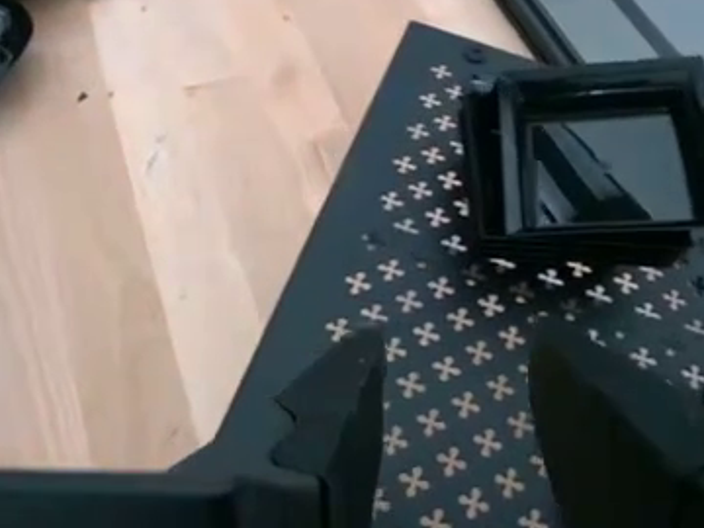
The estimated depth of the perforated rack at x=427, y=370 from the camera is 177 millimeters.
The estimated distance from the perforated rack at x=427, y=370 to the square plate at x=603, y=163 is 80 millimeters.
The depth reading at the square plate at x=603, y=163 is 182 millimeters.
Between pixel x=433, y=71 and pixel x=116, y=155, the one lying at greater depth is pixel x=116, y=155.
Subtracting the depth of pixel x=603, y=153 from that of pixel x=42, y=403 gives 136 millimeters.
